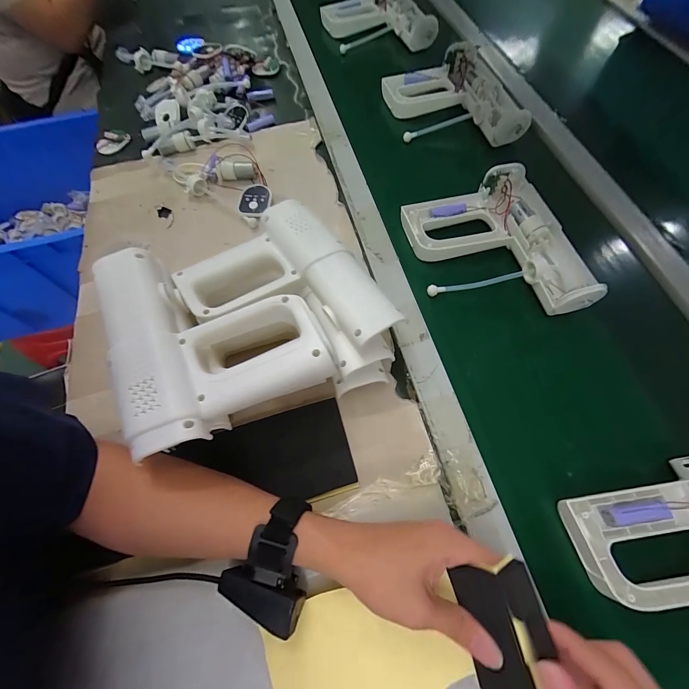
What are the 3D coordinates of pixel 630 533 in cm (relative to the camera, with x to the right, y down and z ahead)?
(25.1, 16.6, 28.0)

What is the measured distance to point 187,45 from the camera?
69.6cm

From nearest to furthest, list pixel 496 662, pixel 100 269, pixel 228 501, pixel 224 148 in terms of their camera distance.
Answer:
pixel 496 662, pixel 228 501, pixel 100 269, pixel 224 148

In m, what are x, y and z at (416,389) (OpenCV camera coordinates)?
(0.083, 0.052, 0.369)

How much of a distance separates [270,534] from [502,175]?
1.659 feet

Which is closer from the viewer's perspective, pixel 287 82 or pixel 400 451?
pixel 400 451

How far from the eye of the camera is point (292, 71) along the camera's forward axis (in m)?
0.638

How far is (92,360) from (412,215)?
465mm

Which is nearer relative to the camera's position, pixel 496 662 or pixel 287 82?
pixel 496 662

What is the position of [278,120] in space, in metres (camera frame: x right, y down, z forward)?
(-0.125, -0.424, 0.603)

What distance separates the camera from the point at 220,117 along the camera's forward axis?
56.0cm

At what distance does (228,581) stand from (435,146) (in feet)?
2.107

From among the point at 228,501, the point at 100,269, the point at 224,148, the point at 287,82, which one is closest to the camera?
the point at 228,501

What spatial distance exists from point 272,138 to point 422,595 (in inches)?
25.76

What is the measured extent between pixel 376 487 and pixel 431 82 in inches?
26.38

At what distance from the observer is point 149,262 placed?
12.72 inches

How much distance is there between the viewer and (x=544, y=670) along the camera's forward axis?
0.204 m

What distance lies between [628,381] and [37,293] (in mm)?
1034

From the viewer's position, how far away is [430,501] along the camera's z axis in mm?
308

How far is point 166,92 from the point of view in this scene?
0.600 meters

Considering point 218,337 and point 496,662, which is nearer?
point 496,662

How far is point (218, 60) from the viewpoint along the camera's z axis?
590mm

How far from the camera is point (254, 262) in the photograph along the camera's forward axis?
362mm
